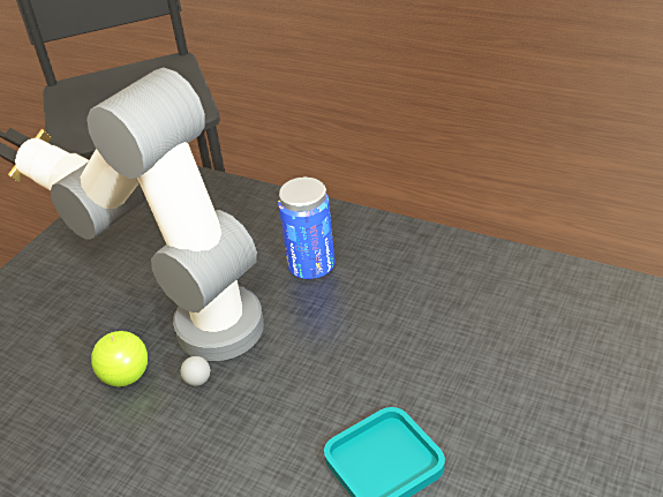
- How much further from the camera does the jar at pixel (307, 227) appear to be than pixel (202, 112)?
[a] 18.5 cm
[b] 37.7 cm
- [a]
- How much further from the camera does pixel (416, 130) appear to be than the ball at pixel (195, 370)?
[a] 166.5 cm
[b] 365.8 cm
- [a]
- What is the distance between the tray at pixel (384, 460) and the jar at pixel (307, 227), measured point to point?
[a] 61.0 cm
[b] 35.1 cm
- [b]
